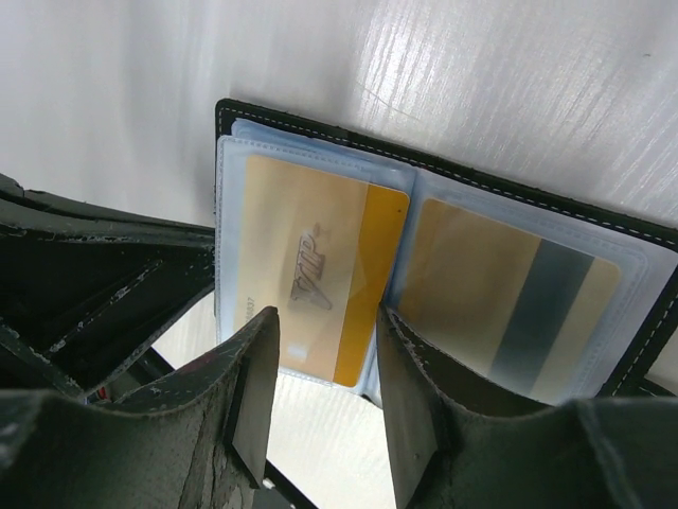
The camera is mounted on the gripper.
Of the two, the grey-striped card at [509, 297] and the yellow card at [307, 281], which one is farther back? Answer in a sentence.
Between the grey-striped card at [509, 297] and the yellow card at [307, 281], the more distant from the lens is the yellow card.
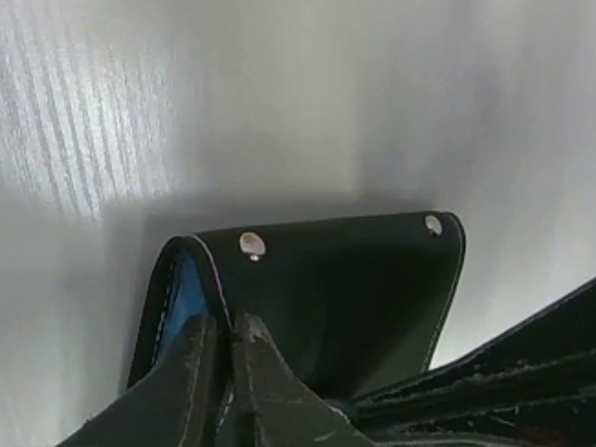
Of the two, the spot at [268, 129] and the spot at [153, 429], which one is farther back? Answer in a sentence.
Between the spot at [268, 129] and the spot at [153, 429], the more distant from the lens is the spot at [268, 129].
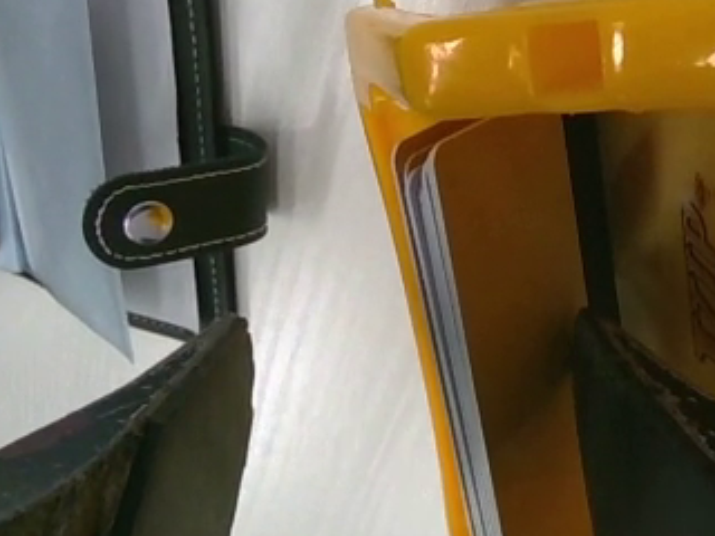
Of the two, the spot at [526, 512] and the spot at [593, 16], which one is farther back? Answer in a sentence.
Between the spot at [526, 512] and the spot at [593, 16], the more distant from the lens is the spot at [526, 512].
